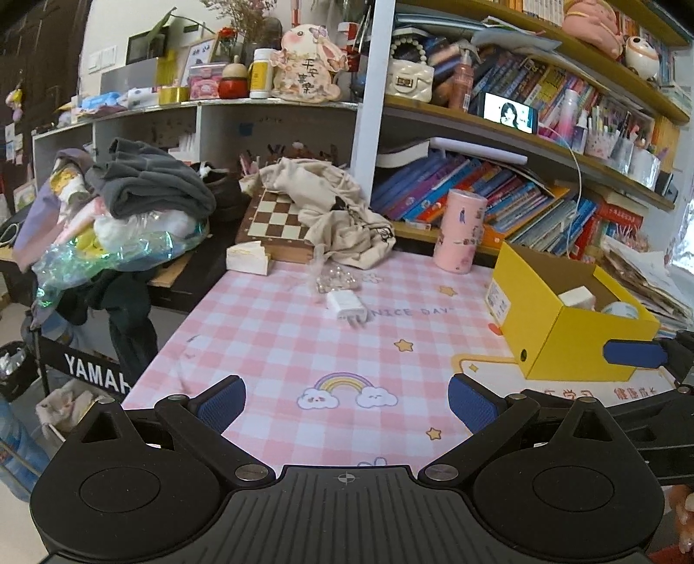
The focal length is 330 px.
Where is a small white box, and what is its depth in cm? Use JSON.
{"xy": [247, 257], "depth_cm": 53.1}
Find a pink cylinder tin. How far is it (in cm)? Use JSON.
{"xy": [459, 229], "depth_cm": 60.7}
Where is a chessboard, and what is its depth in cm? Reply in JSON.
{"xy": [277, 216], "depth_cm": 59.5}
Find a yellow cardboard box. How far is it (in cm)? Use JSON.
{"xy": [559, 342], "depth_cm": 35.0}
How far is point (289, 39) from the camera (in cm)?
49.9
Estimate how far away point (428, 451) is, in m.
0.283
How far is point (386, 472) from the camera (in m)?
0.060
